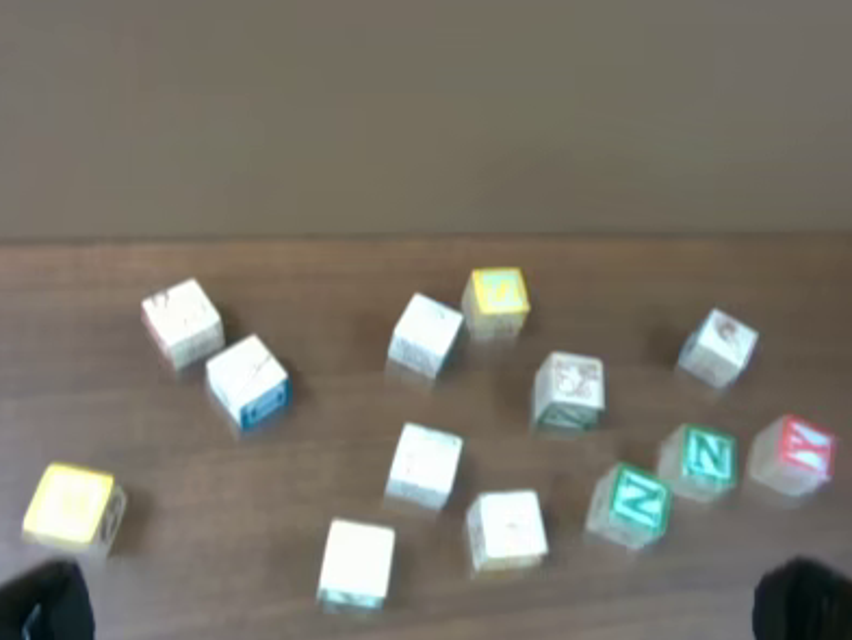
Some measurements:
Question: If every pixel's y is replaced by the image height minus y, which side of the blue-faced cube at (250, 385) does the pale cube at (718, 352) land on, left or right?
Answer: Right

Question: If this photo were rotated 90 degrees clockwise, would the pale cube at (718, 352) be above or below the blue-faced cube at (250, 385)?
Answer: Below

Question: Of the left or right border of the picture, which does the white cube at (183, 322) sit nearer to?
Answer: Left

Question: Which side of the white cube at (183, 322) is its near side to the gripper, left or right, as the camera sees it?
Answer: Right

